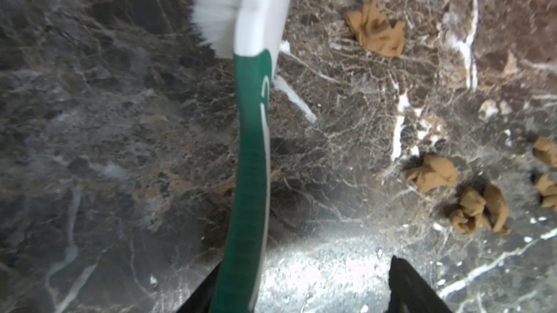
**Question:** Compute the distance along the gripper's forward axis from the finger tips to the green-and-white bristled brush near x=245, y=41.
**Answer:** 3.5 cm.

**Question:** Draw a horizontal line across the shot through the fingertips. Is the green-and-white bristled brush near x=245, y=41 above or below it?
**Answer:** Above.

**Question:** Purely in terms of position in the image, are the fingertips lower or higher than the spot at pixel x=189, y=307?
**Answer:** Higher.

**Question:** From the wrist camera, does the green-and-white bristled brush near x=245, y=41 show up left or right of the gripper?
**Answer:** Left.

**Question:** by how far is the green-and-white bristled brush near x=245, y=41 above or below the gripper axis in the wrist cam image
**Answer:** 7.7 cm up.

